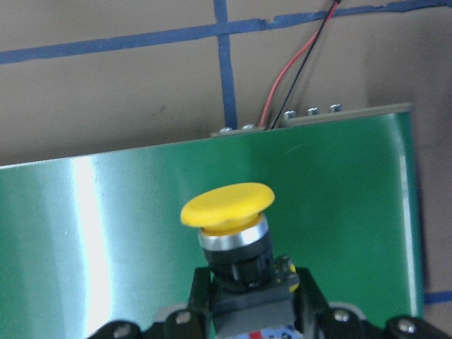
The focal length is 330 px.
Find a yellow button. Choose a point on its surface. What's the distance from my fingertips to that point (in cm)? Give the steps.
Where the fingertips would meet: pixel (252, 290), depth: about 16.0 cm
Yellow button: pixel (227, 210), depth: about 13.8 cm
Forward = object depth - fingertip depth = 13.8 - 16.0 = -2.2 cm
Right of the fingertips: about -1.2 cm
Down from the fingertips: about -4.2 cm
Straight-line distance = sqrt(forward^2 + right^2 + down^2) = sqrt((-2.2)^2 + (-1.2)^2 + (-4.2)^2) = 4.9 cm
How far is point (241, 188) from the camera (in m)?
0.157
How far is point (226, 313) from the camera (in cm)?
13.6
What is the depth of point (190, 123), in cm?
27.3
